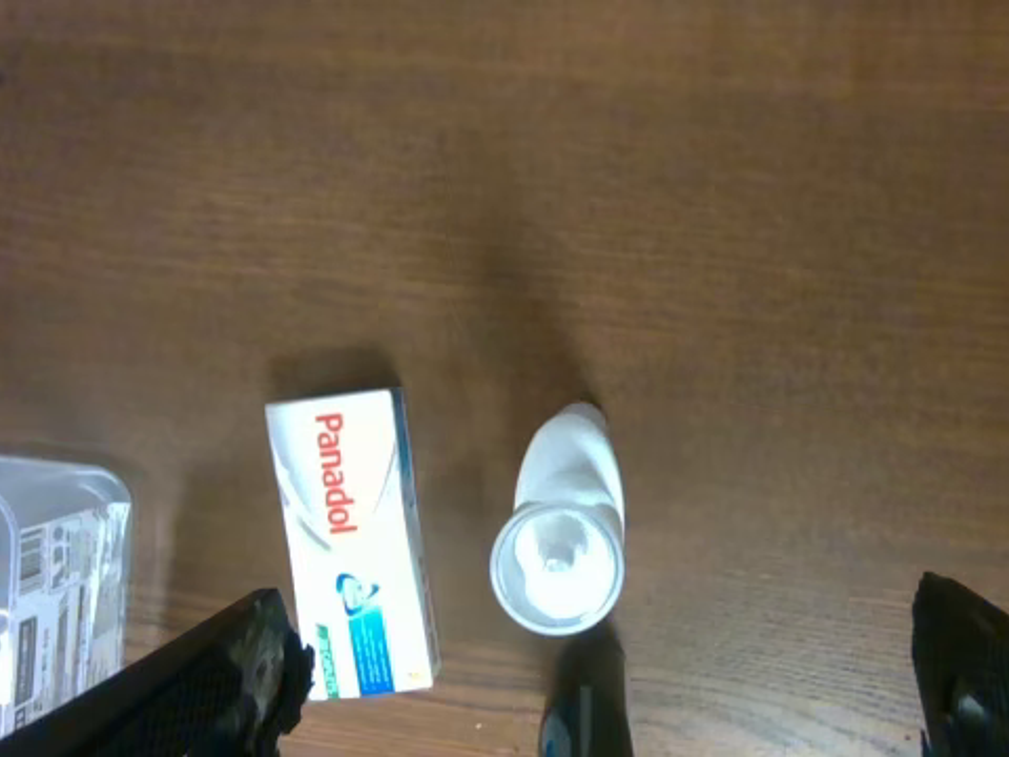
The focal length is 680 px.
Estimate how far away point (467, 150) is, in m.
0.293
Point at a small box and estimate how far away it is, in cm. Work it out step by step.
Pixel: (339, 434)
Endpoints: (333, 396), (374, 695)
Size in pixels = √((374 − 333)² + (695 − 396)²) = 302 px
Real size ≈ 12.0 cm
Depth = focal length × real size / size in pixels = 680 × 12.0 / 302 = 27.0 cm
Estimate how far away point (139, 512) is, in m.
0.301
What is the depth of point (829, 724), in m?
0.288
